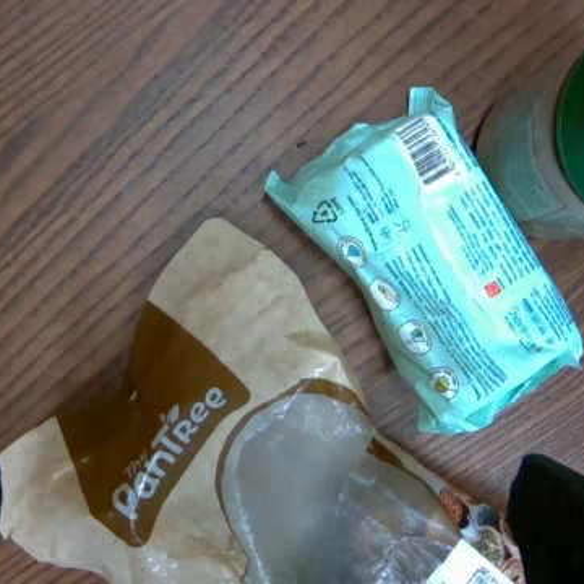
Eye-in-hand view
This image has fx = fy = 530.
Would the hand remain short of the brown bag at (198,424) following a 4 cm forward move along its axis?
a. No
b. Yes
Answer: b.
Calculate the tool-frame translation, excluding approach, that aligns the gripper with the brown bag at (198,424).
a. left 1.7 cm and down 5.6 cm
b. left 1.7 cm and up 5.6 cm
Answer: a.
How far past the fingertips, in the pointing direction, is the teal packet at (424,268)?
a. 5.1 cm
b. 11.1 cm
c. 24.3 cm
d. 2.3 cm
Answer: b.
